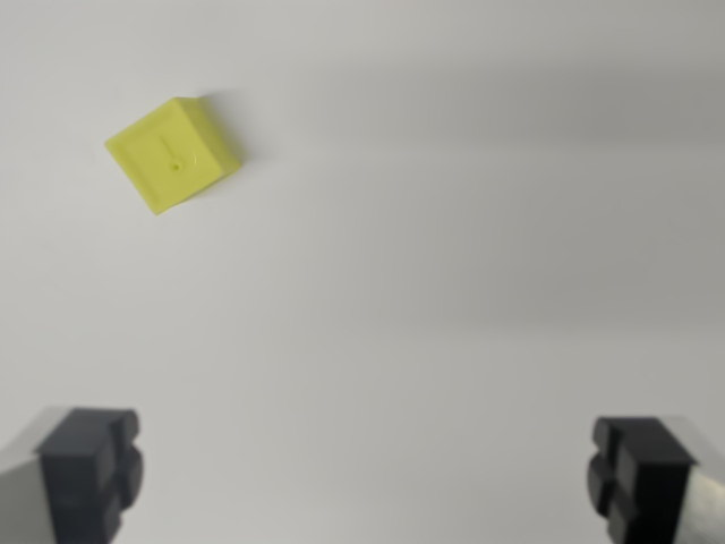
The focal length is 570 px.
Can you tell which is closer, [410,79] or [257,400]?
[410,79]

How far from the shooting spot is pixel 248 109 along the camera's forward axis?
40.2 cm

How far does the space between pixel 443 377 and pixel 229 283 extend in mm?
185

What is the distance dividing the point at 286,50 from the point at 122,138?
0.12m

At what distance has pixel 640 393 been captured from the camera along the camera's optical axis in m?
0.47

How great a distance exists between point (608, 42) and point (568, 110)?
0.166ft

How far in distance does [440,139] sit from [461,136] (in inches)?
0.61

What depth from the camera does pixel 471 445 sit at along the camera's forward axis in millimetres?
480

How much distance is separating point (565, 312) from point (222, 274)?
26.6 cm

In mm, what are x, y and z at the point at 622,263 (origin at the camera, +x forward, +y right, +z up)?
(439, 191, 8)

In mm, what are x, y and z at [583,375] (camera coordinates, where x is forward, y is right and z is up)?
(464, 171, -82)

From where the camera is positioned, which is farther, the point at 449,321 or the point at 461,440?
the point at 461,440

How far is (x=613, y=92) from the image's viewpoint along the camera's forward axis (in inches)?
15.92

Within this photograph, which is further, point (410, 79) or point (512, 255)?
point (512, 255)

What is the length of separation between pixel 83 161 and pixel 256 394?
0.709 ft

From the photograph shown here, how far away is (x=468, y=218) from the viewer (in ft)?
1.40

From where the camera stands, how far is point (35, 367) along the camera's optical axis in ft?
1.48

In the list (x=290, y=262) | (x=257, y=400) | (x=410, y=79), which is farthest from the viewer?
(x=257, y=400)

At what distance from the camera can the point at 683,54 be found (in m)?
0.40

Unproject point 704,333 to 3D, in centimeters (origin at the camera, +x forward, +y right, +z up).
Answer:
(45.6, 26.2, -4.7)

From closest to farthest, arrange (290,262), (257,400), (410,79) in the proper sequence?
(410,79)
(290,262)
(257,400)

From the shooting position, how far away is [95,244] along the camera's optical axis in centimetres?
42.6

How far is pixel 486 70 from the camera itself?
399mm
